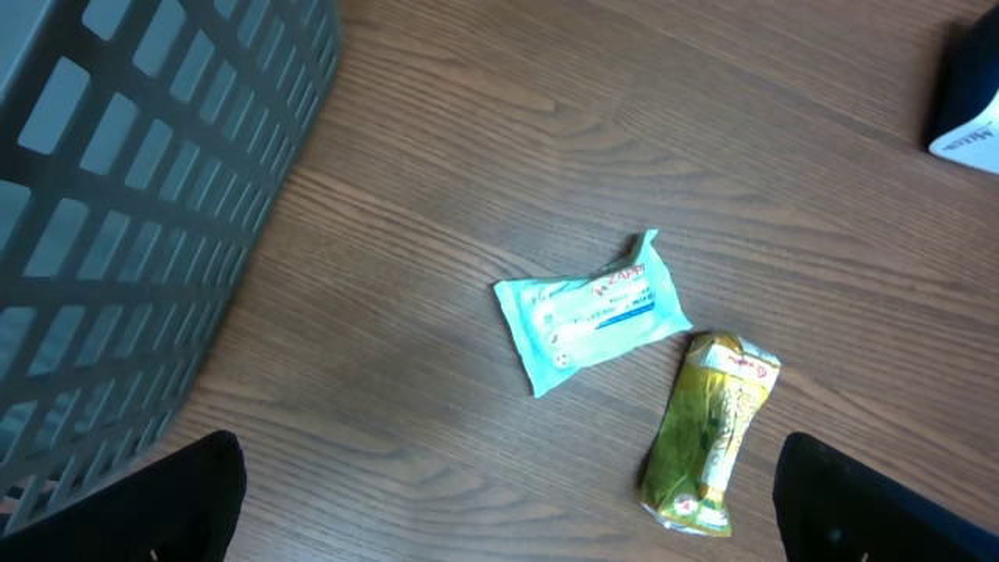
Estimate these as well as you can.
<question>Tell me the sideways offset of the teal packet at (581, 319) relative to the end effector. Tell me briefly.</question>
<answer>Probably 2.2 in to the right.</answer>
<question>How far must the jaws travel forward to reach the level of the teal packet at (581, 319)? Tell me briefly.</question>
<answer>Still 9.2 in.</answer>
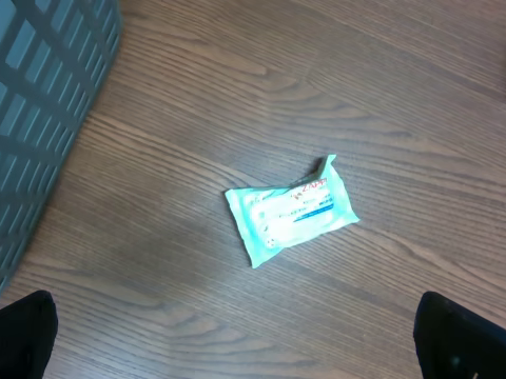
<question>Tell me the sideways offset of the teal packet at (284, 215) relative to the end effector. Tell me briefly.</question>
<answer>Probably 2.2 in to the right.</answer>
<question>How far must the jaws travel forward to reach the level of the teal packet at (284, 215)? Tell me briefly.</question>
<answer>Still 9.1 in.</answer>
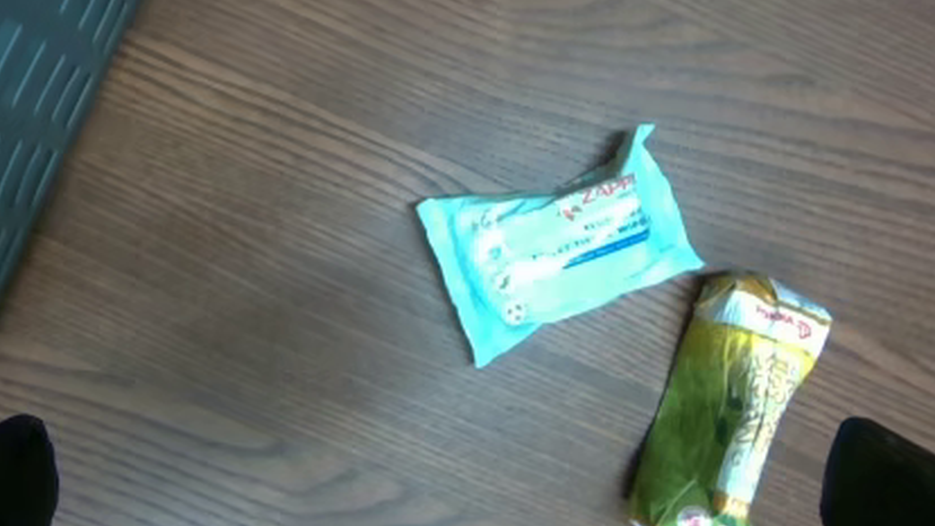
<question>Tell me the sideways offset of the teal packet at (543, 253) relative to the end effector. Tell me briefly.</question>
<answer>Probably 2.2 in to the right.</answer>
<question>How far must the jaws travel forward to reach the level of the teal packet at (543, 253)? Tell me briefly.</question>
<answer>Still 9.2 in.</answer>
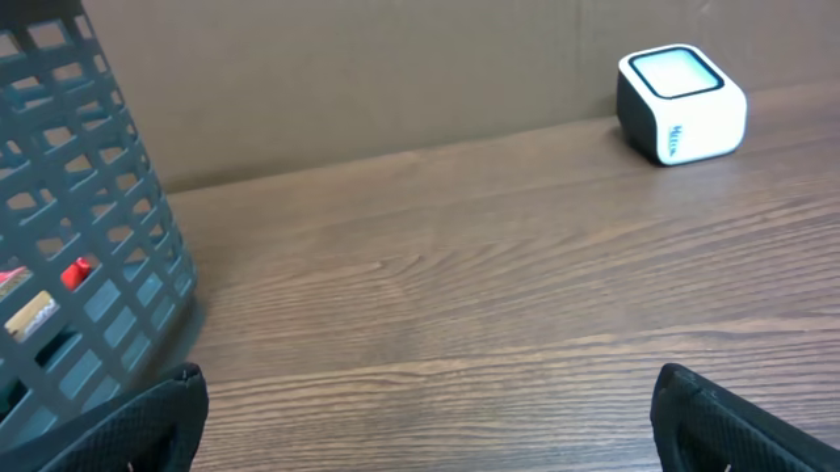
<question>Tell me the sideways offset of the grey slatted basket at (83, 198) relative to the end effector. Tell me briefly.</question>
<answer>Probably 7.8 in to the left.</answer>
<question>How far must the jaws travel forward to reach the level of the grey slatted basket at (83, 198)? Tell me briefly.</question>
<answer>Still 6.4 in.</answer>
